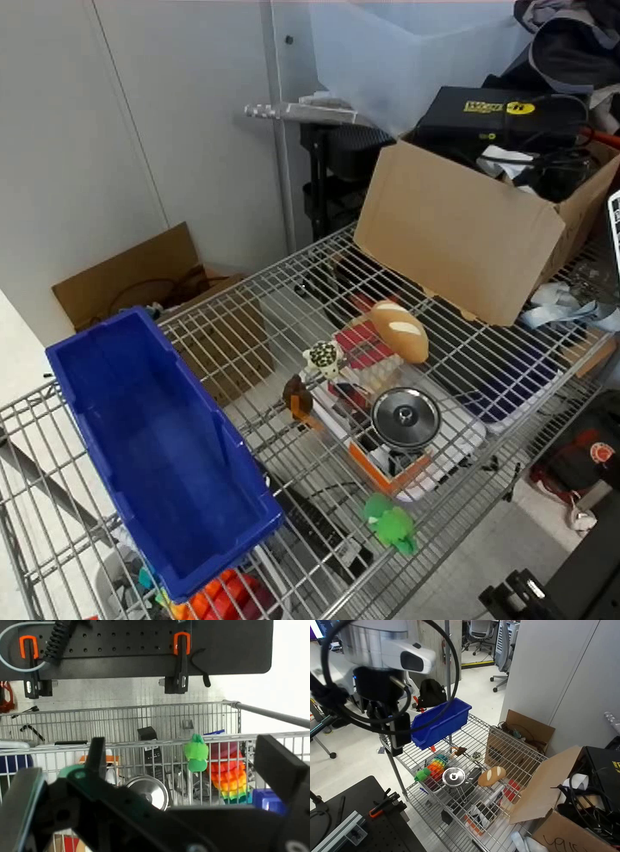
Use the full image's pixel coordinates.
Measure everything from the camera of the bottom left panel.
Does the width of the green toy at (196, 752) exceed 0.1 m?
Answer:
no
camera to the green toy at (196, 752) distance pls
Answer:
54.1 cm
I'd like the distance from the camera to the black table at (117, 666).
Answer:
51.3 cm
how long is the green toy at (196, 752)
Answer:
7.6 cm
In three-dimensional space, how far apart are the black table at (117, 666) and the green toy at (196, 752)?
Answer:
22.7 cm
